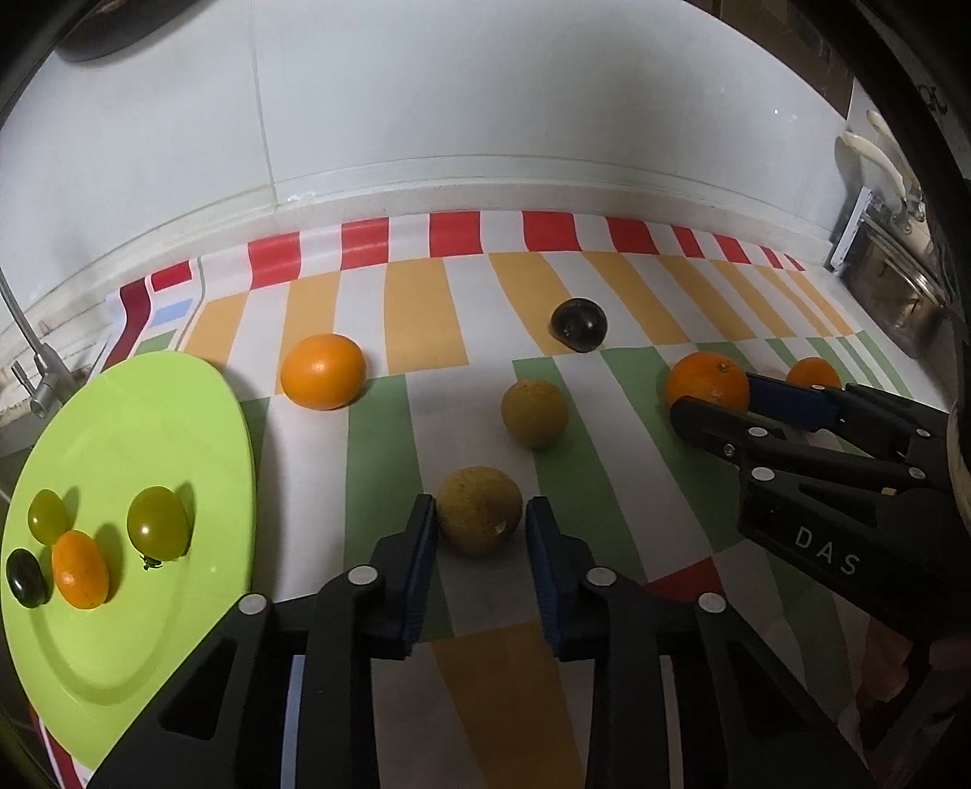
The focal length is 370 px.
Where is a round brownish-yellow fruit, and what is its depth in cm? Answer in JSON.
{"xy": [480, 519], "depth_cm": 10.8}
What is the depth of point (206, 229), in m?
0.20
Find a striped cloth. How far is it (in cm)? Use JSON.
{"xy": [425, 315], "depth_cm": 19.8}
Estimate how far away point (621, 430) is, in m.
0.15
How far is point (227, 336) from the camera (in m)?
0.19
